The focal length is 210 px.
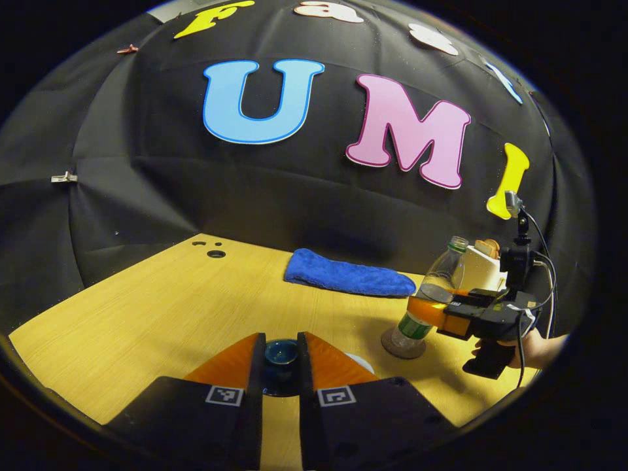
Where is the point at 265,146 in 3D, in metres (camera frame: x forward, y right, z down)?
(0.490, -0.118, -0.264)

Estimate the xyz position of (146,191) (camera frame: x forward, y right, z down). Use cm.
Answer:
(52.3, -55.3, -17.6)

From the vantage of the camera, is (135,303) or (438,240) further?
(438,240)

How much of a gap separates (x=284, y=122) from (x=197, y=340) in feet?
1.832

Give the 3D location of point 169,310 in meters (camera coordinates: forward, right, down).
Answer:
(0.272, -0.239, 0.147)

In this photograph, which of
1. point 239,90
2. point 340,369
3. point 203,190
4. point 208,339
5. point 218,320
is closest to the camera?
point 340,369

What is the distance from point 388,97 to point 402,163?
0.677ft

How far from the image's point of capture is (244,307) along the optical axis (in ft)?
1.156

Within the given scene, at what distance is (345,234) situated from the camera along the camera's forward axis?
1.945ft

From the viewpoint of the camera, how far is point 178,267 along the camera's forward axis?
422mm

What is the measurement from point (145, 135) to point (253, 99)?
0.387 m

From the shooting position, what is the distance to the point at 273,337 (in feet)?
0.943

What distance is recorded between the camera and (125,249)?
1.674ft

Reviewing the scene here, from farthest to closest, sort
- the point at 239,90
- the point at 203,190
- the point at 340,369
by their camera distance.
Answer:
the point at 203,190 > the point at 239,90 > the point at 340,369

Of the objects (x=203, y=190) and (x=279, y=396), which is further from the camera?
(x=203, y=190)

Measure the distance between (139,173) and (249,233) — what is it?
463mm

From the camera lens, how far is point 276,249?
646 millimetres

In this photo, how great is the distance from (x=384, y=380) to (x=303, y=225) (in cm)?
53.8

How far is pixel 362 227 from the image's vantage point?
0.578m

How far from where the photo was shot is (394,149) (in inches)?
18.45

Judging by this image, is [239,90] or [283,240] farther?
[283,240]

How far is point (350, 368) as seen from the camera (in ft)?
0.288

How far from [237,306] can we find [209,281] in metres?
0.111
